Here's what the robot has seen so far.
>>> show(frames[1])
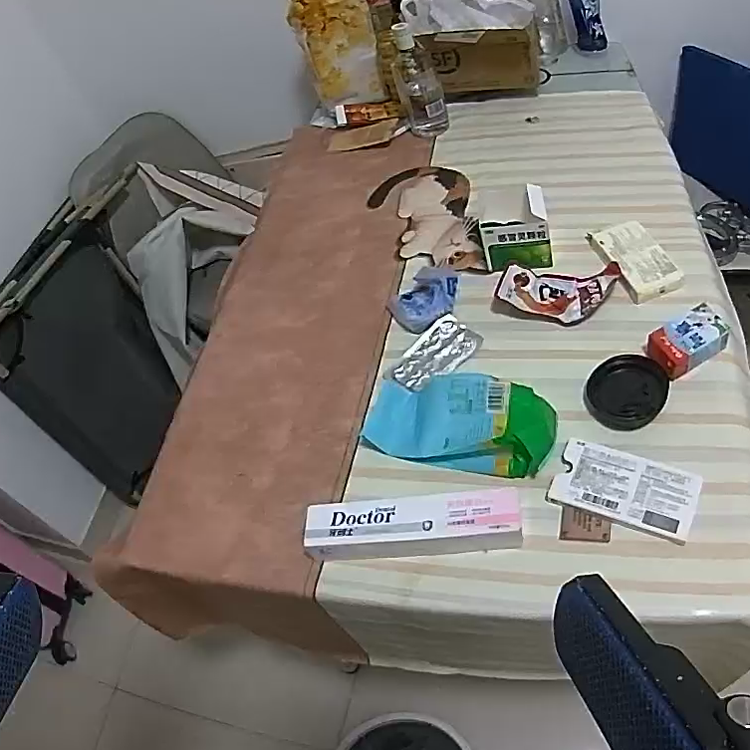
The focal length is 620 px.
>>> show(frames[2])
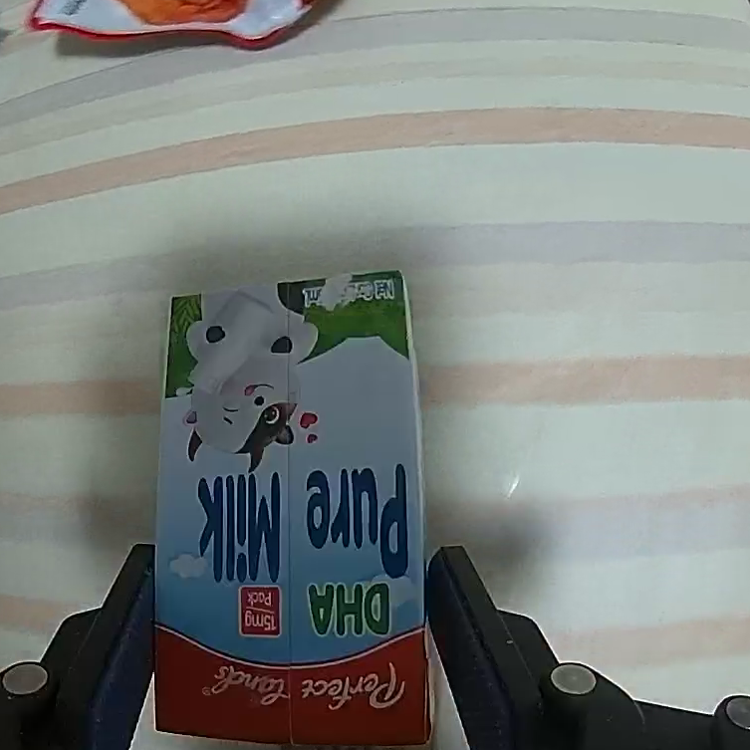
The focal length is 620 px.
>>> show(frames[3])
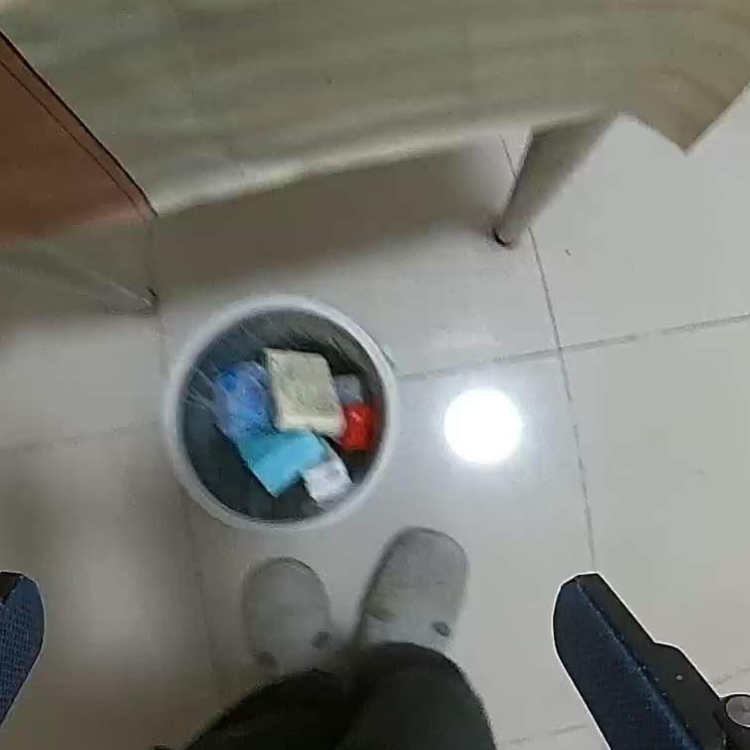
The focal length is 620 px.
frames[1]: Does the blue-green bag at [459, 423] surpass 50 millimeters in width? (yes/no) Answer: yes
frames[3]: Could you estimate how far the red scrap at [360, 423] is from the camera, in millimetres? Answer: Roughly 697 millimeters from the viewpoint.
